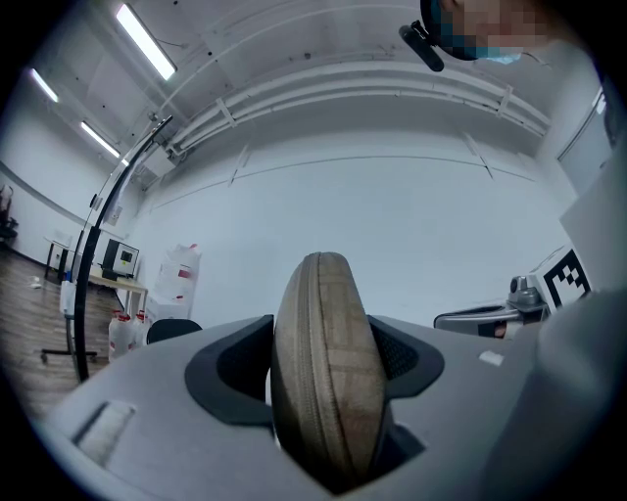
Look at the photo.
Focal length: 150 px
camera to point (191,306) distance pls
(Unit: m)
0.96 metres
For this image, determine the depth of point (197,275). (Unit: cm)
105 centimetres
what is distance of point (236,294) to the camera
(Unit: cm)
90 centimetres
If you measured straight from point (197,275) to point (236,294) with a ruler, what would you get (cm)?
49 centimetres
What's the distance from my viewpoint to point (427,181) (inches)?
33 inches
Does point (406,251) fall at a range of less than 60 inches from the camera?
yes
